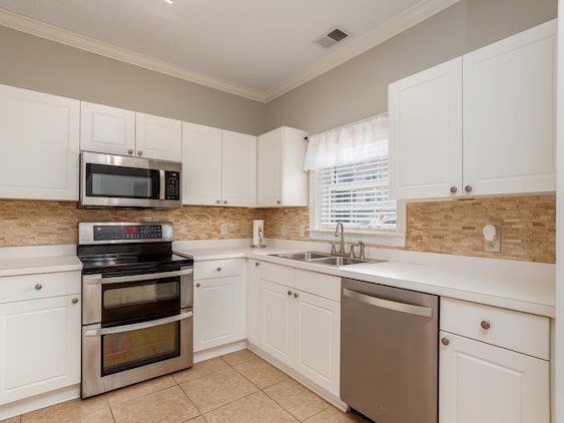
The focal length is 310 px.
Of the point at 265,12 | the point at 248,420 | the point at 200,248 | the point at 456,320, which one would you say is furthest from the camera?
the point at 200,248

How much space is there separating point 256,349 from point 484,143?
2.38 metres

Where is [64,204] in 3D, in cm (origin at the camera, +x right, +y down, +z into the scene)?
(-175, -5, 257)

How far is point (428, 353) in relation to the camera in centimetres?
142

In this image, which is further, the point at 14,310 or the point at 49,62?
the point at 49,62

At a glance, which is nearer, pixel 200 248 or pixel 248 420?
pixel 248 420

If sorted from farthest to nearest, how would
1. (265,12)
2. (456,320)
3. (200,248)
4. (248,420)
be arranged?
(200,248), (265,12), (248,420), (456,320)

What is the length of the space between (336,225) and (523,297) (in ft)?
5.64

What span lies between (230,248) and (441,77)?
245 centimetres

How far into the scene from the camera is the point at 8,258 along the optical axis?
92.0 inches

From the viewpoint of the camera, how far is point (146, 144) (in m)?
2.67

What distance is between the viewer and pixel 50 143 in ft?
7.46

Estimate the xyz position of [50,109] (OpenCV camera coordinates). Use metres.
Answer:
(-1.64, -0.72, 2.27)

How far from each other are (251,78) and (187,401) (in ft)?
9.69

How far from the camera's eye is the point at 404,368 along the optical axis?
1.52m

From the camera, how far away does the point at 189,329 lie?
2486 millimetres

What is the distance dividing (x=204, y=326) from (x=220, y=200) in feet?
3.83

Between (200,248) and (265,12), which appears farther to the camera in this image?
(200,248)

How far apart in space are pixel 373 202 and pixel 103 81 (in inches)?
99.9

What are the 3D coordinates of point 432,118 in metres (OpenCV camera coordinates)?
(0.85, -0.52, 1.70)

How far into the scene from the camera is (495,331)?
1.21 m

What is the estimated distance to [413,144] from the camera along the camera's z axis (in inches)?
70.5

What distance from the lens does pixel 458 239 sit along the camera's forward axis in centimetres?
187
